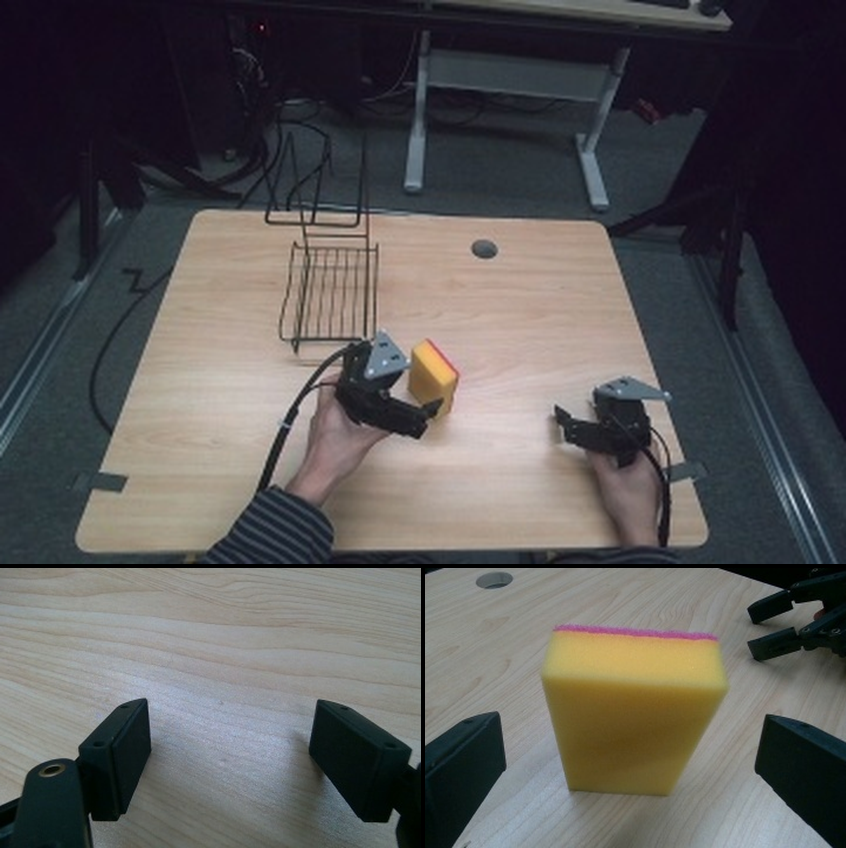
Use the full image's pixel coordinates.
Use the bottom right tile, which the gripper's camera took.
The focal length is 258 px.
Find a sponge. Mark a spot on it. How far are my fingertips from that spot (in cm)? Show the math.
Where the fingertips would meet: at (625, 723), depth ≈ 11.4 cm
Sponge: at (637, 712), depth ≈ 10.5 cm
Ahead = object depth - fingertip depth = 10.5 - 11.4 = -0.9 cm
Right of the fingertips ≈ 0.4 cm
Down from the fingertips ≈ -0.5 cm
Distance = sqrt(ahead^2 + right^2 + down^2) = sqrt((-0.9)^2 + 0.4^2 + (-0.5)^2) = 1.1 cm
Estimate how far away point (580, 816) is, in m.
0.166
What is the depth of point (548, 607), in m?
0.316
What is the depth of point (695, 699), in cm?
9.7
